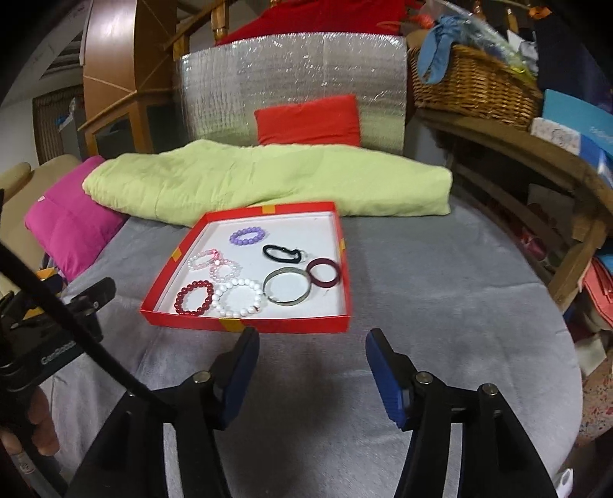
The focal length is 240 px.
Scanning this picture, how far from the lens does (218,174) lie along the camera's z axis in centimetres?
45.1

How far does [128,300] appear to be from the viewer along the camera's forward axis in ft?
0.97

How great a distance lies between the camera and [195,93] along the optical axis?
2.366 ft

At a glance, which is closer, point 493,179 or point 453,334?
point 453,334

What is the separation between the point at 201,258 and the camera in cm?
36.2

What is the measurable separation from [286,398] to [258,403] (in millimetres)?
27

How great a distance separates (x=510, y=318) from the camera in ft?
0.79

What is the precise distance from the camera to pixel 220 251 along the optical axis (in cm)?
37.4

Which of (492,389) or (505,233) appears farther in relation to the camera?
(505,233)

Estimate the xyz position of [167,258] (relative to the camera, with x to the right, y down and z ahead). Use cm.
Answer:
(-26.6, -2.1, 37.8)

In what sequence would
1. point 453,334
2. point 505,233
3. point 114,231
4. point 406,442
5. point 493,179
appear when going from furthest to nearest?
point 493,179
point 114,231
point 505,233
point 453,334
point 406,442

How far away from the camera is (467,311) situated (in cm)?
26.0

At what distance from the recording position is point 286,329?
244mm

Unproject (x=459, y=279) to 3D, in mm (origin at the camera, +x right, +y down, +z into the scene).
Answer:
(226, 14, 307)

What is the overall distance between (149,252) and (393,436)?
498mm

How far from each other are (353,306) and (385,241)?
0.16 meters

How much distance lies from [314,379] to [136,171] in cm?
58.5

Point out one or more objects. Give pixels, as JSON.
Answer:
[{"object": "black hair tie", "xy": [283, 253]}, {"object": "purple bead bracelet", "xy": [248, 234]}, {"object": "maroon bangle", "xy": [325, 272]}, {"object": "wicker basket", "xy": [474, 82]}, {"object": "white bead bracelet", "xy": [238, 298]}, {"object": "red bead bracelet", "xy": [194, 298]}]
